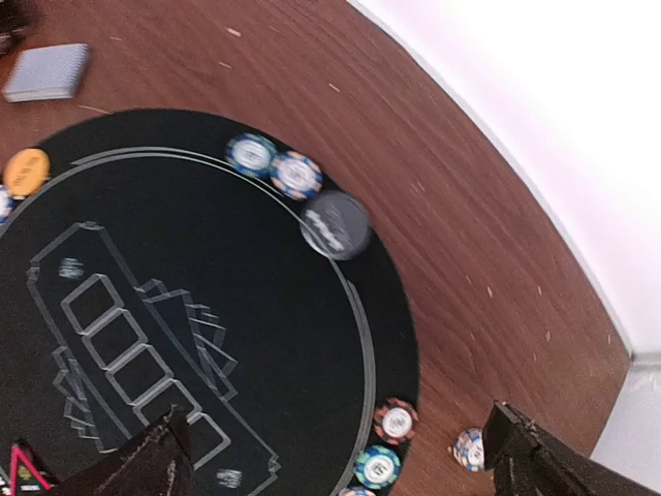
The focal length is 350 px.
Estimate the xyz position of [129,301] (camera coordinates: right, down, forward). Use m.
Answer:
(-0.168, 0.045, 0.250)

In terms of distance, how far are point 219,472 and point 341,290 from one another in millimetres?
190

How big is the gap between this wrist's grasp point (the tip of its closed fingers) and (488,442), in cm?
4.8

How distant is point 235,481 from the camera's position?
0.24m

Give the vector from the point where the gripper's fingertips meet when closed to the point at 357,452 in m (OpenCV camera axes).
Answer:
(0.018, 0.127, 0.179)

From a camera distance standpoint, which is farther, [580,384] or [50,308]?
[580,384]

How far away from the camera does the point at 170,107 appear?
0.30 meters

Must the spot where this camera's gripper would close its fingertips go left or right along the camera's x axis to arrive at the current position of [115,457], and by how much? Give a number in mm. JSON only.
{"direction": "left", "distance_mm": 54}

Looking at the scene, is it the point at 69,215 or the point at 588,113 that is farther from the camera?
the point at 588,113

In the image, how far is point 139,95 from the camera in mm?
293

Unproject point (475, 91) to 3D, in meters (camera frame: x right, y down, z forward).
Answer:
(0.182, -0.200, 0.401)

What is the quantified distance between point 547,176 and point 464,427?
32.6 cm

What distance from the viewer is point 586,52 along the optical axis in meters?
0.26

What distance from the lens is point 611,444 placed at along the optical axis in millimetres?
362

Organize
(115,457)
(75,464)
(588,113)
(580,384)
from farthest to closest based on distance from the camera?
(580,384), (588,113), (75,464), (115,457)

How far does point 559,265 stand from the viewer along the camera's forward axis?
0.40 meters

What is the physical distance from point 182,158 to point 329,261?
0.16 meters

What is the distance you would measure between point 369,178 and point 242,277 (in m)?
0.15

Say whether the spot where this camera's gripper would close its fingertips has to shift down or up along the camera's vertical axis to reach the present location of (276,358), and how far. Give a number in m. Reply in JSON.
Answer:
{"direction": "down", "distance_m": 0.037}

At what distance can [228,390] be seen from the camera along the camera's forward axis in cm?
25.6

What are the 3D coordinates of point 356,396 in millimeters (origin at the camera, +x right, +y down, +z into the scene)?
(18, 130, 284)

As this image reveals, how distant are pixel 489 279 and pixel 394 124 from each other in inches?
7.82

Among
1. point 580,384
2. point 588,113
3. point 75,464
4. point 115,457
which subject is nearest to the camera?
point 115,457

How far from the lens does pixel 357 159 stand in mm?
342

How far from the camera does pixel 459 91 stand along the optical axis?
414 millimetres

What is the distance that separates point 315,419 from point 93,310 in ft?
0.68

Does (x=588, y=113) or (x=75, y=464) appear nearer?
(x=75, y=464)
